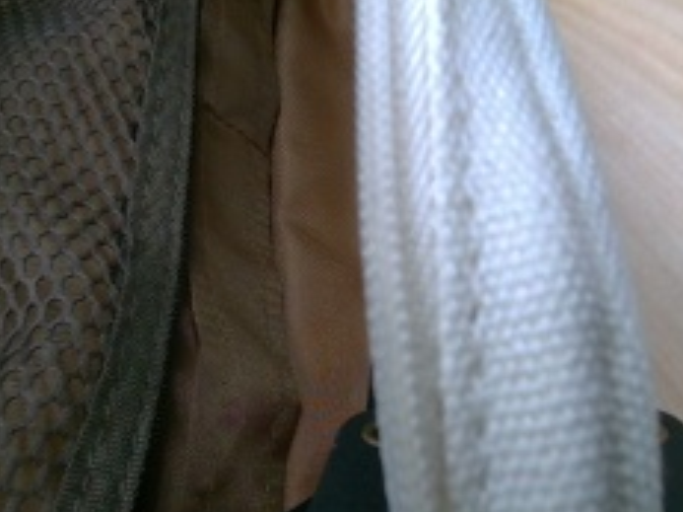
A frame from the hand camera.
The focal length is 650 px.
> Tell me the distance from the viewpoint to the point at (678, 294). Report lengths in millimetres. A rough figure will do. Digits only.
189
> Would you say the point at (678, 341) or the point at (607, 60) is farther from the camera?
point at (607, 60)
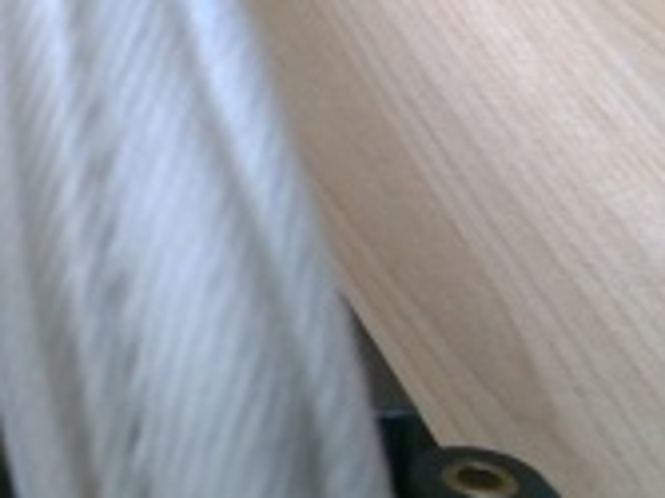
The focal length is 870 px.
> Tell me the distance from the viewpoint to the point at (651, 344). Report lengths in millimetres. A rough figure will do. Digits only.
150
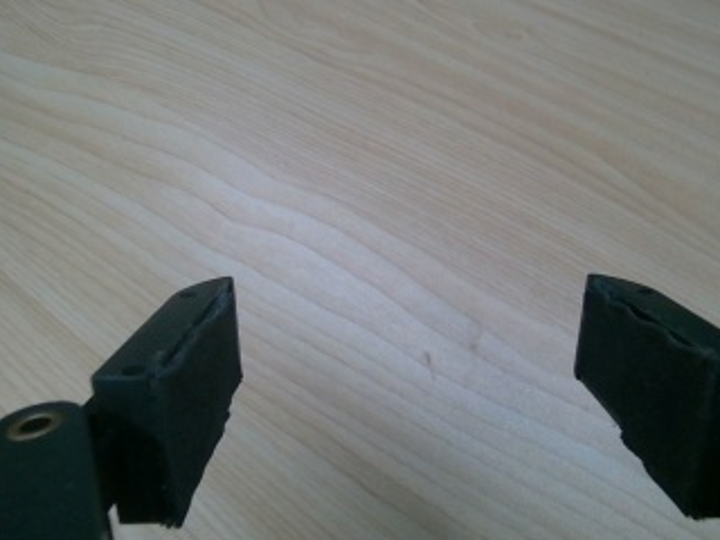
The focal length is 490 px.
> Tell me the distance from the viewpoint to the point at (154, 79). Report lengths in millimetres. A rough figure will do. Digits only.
241
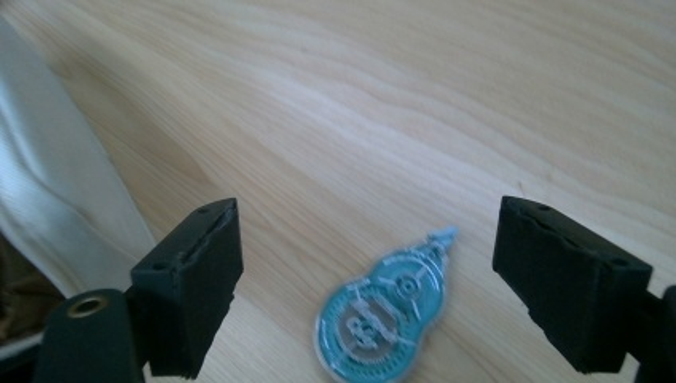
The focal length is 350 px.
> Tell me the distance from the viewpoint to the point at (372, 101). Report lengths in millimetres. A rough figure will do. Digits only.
224
